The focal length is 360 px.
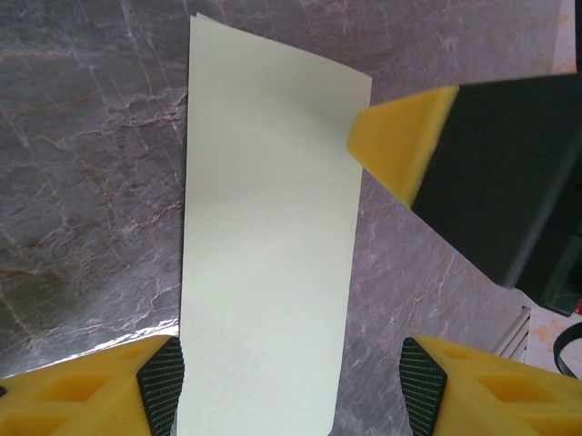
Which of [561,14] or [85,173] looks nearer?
[85,173]

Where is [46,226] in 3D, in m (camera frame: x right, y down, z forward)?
(-0.065, 0.002, 0.097)

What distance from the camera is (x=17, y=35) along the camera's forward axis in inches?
3.44

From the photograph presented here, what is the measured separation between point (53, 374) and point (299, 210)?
0.12m

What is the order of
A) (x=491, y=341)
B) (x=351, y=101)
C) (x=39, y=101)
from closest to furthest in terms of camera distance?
(x=39, y=101)
(x=351, y=101)
(x=491, y=341)

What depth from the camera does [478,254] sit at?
0.319 feet

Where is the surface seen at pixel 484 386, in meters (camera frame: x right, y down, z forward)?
(0.037, 0.032, 0.067)

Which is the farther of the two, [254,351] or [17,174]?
[254,351]

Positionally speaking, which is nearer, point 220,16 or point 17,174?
point 17,174

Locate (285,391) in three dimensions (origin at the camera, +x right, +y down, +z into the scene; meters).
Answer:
(0.000, 0.086, 0.178)

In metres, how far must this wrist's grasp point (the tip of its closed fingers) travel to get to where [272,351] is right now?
0.08

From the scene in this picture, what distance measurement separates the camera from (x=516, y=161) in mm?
92

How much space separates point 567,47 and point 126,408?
713mm

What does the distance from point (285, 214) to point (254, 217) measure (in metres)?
0.02

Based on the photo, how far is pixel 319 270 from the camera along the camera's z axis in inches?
7.22

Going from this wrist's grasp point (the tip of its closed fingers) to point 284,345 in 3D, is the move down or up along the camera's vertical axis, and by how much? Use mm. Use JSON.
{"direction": "down", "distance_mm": 26}

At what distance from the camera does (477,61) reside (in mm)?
298

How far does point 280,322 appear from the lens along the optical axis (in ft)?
0.55

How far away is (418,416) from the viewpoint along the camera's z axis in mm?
83

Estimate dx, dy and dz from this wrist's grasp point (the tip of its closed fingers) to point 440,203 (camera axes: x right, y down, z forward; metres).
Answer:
(0.042, -0.039, 0.007)

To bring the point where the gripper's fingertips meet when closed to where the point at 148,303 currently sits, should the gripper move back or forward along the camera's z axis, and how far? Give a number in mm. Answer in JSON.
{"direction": "forward", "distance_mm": 27}

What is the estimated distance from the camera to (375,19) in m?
0.19

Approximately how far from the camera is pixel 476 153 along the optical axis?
9.5cm

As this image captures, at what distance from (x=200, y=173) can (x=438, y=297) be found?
0.831 feet

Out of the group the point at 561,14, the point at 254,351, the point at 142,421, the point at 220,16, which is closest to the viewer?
the point at 142,421

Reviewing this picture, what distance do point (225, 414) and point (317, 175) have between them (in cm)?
11.4

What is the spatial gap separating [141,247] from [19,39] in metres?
0.06
